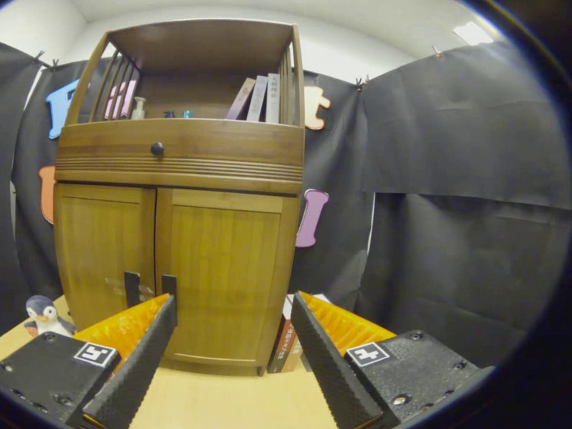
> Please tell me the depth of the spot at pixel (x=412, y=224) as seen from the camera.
About 84.2 centimetres.
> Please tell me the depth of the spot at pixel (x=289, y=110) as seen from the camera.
About 52.8 centimetres.
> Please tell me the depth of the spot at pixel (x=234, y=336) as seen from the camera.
About 45.6 centimetres.
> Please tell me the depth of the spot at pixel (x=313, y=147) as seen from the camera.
About 105.1 centimetres.
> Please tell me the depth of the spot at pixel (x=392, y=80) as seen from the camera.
About 88.7 centimetres.
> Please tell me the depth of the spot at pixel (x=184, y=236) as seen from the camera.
About 39.9 centimetres.
